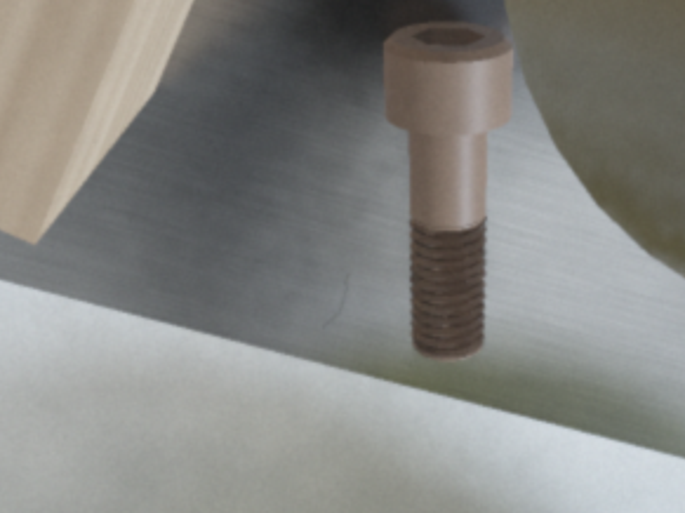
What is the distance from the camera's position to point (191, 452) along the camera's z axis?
215 millimetres

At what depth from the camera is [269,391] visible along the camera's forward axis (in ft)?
0.683

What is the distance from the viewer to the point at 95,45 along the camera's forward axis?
125 mm

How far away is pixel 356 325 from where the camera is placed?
0.200 m

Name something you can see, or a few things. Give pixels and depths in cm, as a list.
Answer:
- bolt (448,170): 17.0 cm
